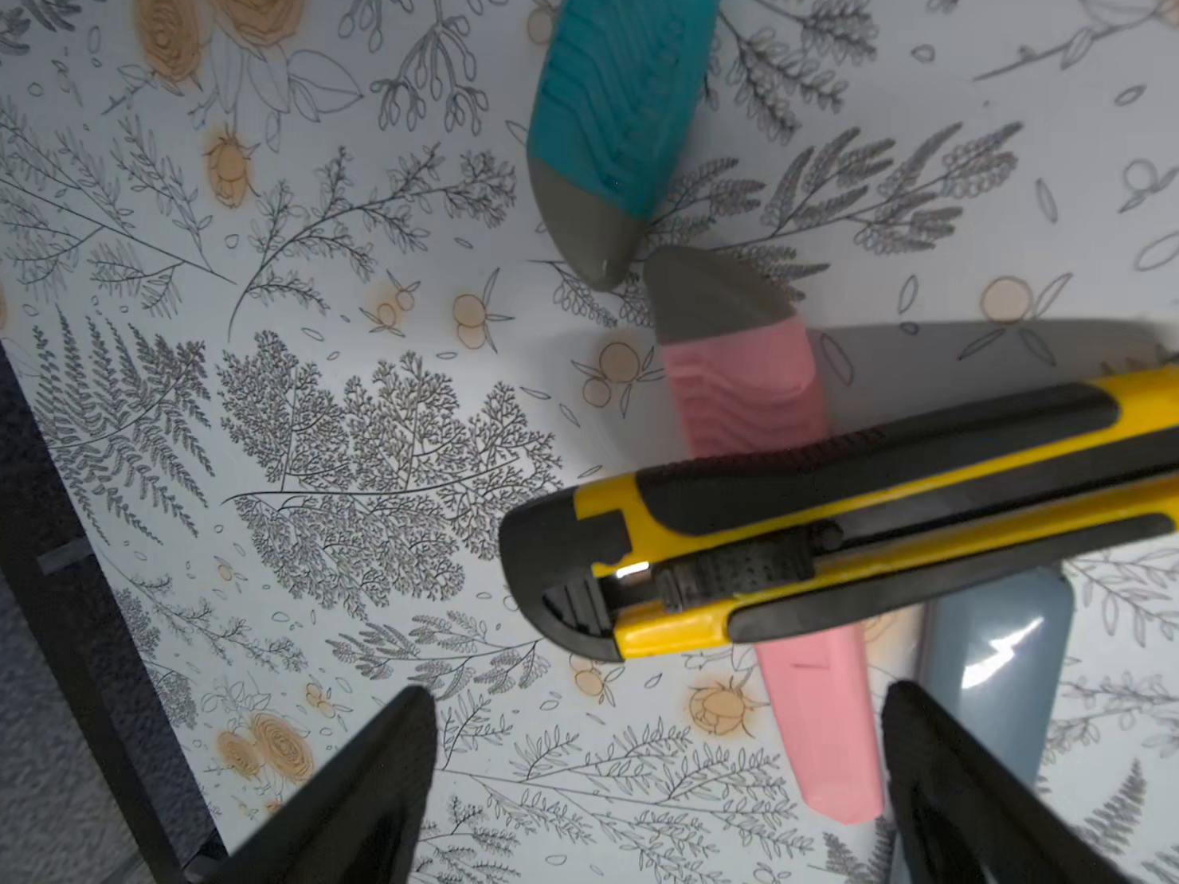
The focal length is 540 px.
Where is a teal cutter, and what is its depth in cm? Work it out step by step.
Location: (624, 71)
Opposite edges: (540, 73), (693, 116)
Size in pixels = sqrt((693 - 540)**2 + (116 - 73)**2) = 159 px
Physical size ~ 3.4 cm
Distance from the camera = focal length * physical size / size in pixels = 540 * 3.4 / 159 = 11.5 cm
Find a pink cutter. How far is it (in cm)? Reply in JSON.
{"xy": [747, 392], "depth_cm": 12.0}
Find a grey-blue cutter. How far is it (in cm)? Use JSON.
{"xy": [997, 656], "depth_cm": 12.6}
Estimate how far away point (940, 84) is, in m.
0.105
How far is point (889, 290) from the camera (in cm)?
11.9
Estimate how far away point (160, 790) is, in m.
0.344
